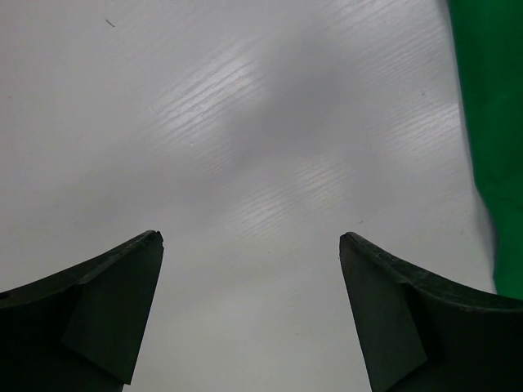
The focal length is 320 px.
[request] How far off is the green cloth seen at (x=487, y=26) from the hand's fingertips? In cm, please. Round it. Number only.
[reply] 20
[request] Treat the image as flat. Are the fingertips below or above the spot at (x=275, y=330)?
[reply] above
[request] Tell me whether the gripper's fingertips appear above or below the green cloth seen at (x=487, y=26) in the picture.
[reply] below
